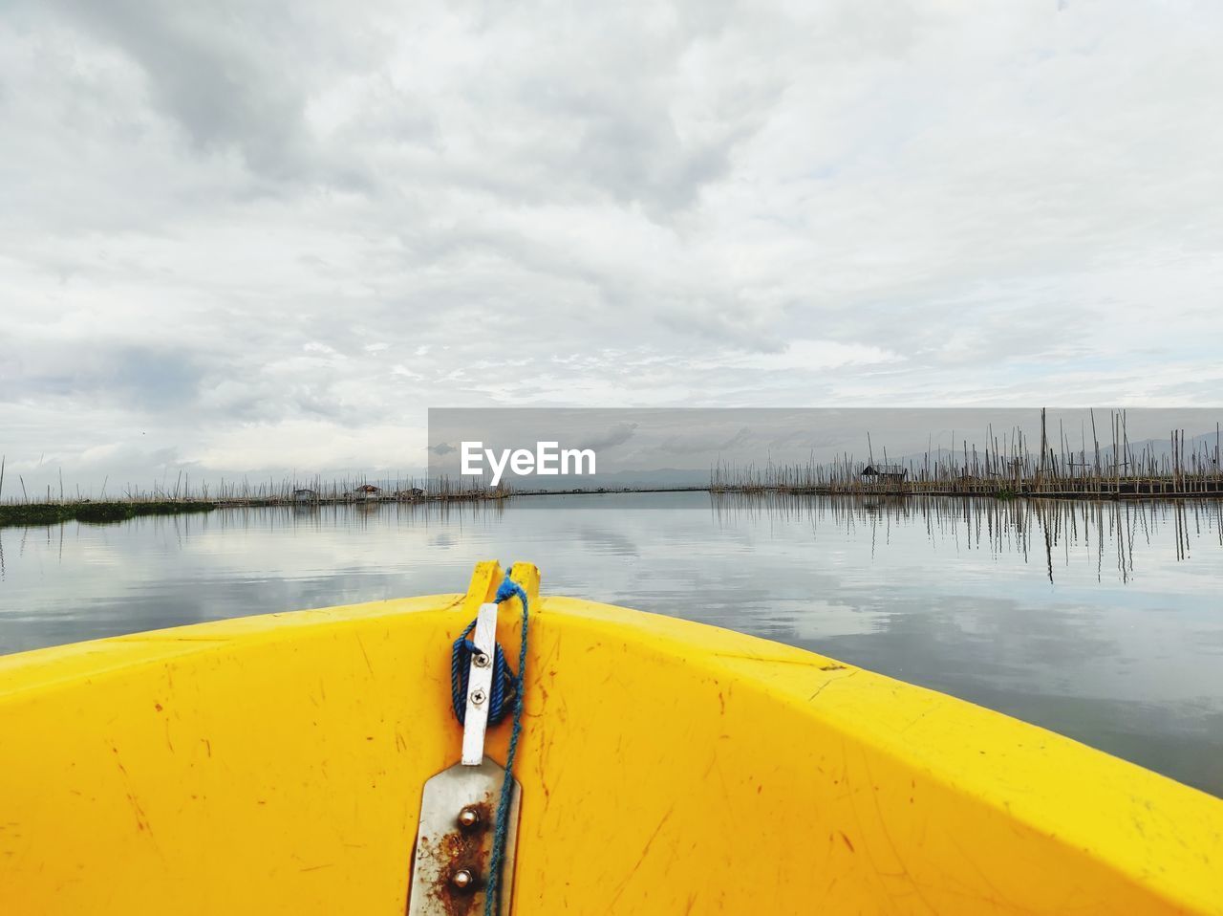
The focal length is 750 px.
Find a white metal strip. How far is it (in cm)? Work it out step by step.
Location: (480, 686)
Opposite edges: (471, 766), (488, 604)
Apparent span = √((488 − 471)² + (766 − 604)²) = 163 px
Physical span ≈ 15.0 cm
Depth = focal length × physical span / apparent span = 750 × 15.0 / 163 = 69.0 cm
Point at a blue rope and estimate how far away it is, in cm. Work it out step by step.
Location: (465, 671)
Opposite edges: (462, 632), (493, 724)
Apparent span = √((493 − 462)² + (724 − 632)²) = 97 px
Physical span ≈ 9.0 cm
Depth = focal length × physical span / apparent span = 750 × 9.0 / 97 = 69.6 cm
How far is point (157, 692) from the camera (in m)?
0.66
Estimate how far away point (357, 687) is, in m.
0.72
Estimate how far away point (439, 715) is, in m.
0.72
